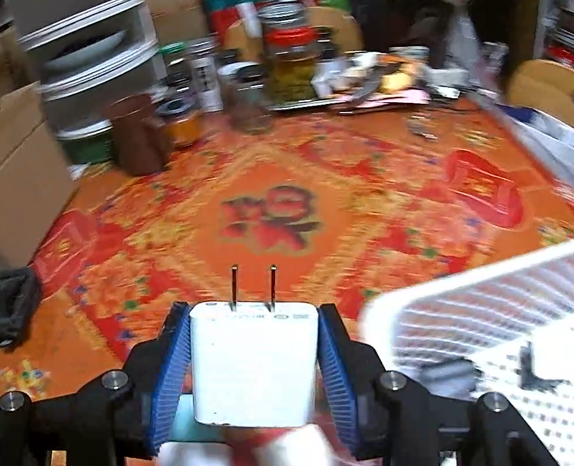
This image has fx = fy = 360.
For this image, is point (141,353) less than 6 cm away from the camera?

Nope.

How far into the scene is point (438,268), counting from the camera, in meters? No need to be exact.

0.36

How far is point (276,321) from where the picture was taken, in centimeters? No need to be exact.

11

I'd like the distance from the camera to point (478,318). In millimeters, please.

236

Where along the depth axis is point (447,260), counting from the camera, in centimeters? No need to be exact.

37

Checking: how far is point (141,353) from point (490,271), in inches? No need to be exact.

8

